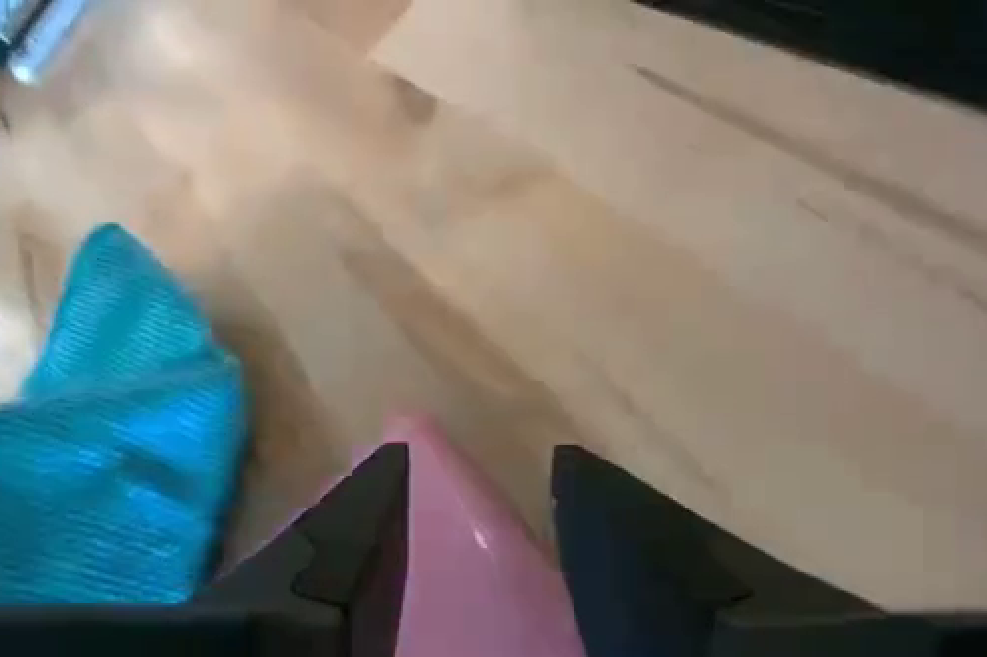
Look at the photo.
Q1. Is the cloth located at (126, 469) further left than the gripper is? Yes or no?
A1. yes

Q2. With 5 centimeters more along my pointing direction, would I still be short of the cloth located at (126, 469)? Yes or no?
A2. yes

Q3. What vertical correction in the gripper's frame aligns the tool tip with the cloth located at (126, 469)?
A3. down: 3.7 centimeters

